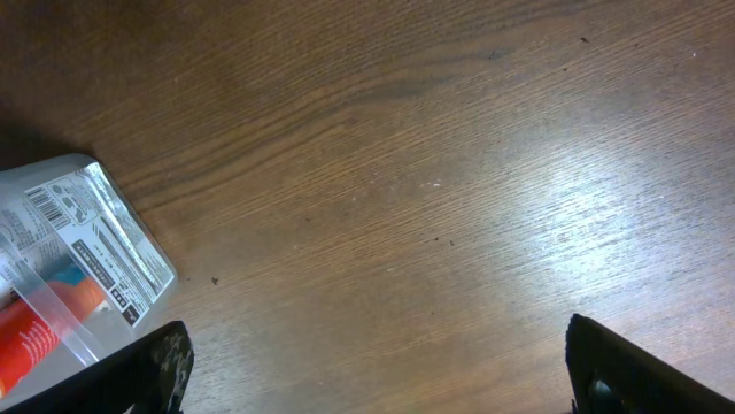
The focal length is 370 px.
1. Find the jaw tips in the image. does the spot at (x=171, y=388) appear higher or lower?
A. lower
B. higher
A
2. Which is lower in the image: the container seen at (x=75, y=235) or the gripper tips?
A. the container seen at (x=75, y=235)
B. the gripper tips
B
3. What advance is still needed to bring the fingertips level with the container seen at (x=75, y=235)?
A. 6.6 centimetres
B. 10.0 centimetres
B
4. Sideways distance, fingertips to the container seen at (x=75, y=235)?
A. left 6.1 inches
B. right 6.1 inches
A
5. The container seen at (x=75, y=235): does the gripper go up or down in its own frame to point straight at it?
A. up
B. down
B
